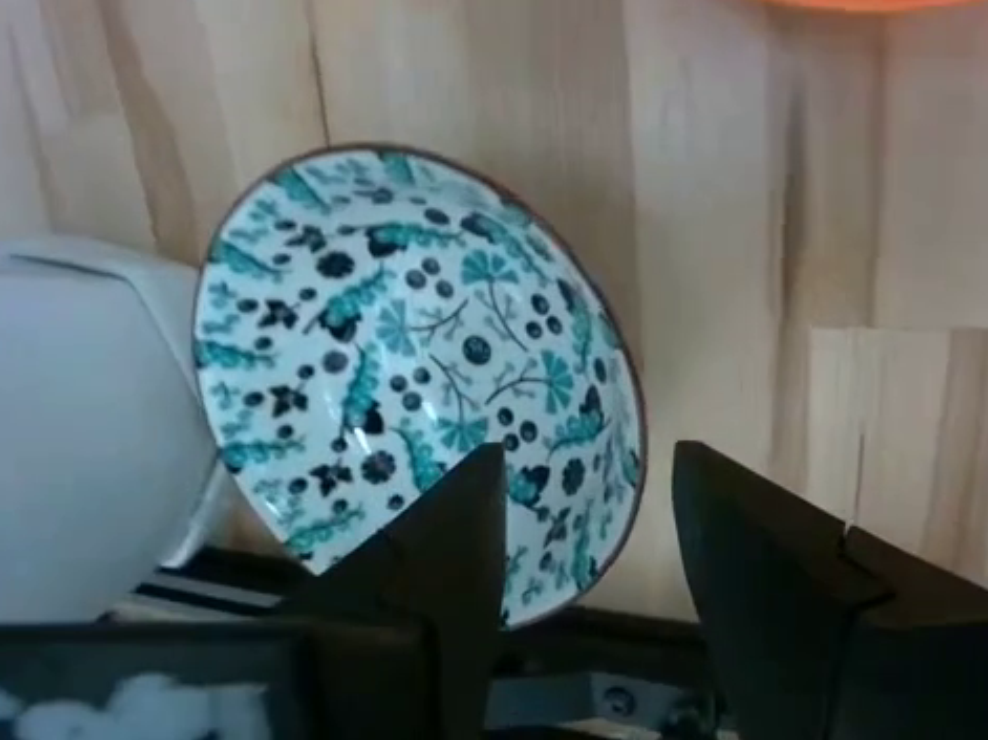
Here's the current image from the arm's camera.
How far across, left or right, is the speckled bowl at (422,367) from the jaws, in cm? 4.6 cm left, roughly.
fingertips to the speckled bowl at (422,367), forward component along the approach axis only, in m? Something like 0.096 m.
